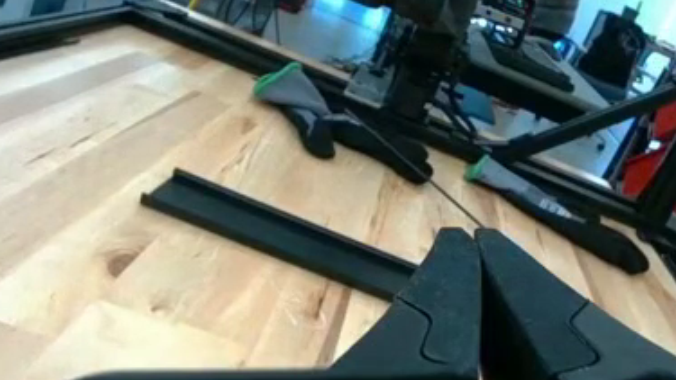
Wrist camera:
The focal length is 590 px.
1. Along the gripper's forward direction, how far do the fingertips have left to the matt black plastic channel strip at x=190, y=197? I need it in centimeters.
28.8 centimeters
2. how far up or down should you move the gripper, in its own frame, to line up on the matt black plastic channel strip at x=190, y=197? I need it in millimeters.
Down: 115 millimeters
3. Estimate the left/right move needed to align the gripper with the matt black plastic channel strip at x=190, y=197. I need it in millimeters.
Left: 180 millimeters
